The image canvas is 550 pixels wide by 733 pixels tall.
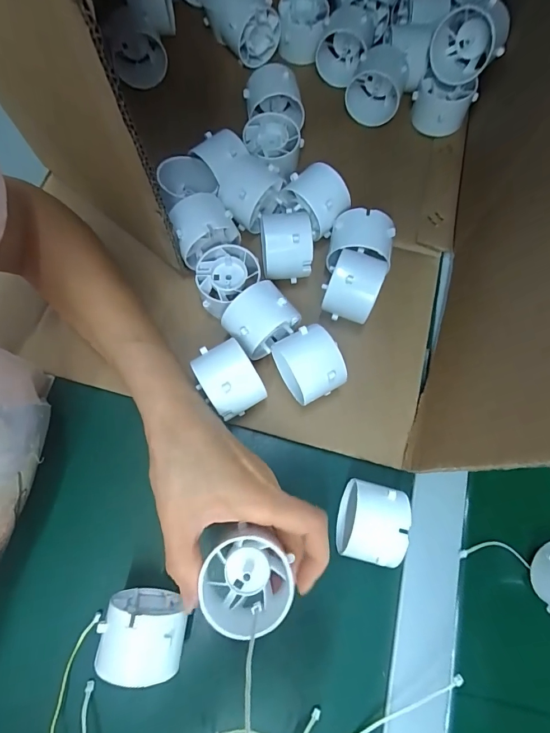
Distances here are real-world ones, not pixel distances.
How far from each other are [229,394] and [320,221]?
6.10 inches

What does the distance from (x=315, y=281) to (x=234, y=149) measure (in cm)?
12.1

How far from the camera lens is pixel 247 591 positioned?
0.222 metres

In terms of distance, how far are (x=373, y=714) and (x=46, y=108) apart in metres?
0.439

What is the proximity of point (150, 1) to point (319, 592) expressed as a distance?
1.944 ft

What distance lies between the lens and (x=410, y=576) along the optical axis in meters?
0.276

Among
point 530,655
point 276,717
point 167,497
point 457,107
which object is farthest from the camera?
point 457,107

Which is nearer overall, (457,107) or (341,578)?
(341,578)

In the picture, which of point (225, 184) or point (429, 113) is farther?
point (429, 113)

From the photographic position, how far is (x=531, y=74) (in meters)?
0.311

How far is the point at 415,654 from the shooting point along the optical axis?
0.853ft

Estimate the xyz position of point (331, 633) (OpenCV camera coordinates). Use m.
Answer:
(0.041, 0.193, 0.273)

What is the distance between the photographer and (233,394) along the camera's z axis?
24.3 centimetres

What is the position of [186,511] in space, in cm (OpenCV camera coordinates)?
(-4.7, 7.7, 20.2)

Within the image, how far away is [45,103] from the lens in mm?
226

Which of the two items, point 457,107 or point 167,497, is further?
point 457,107

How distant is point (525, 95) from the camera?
1.061ft

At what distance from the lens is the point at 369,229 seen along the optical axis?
27.9cm

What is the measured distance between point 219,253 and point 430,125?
235mm

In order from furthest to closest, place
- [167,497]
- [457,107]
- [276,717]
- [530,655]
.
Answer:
[457,107] → [530,655] → [276,717] → [167,497]

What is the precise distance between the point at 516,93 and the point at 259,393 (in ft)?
1.118

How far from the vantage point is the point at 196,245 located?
0.931 feet

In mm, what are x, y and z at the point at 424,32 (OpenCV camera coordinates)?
(133, -298, 337)
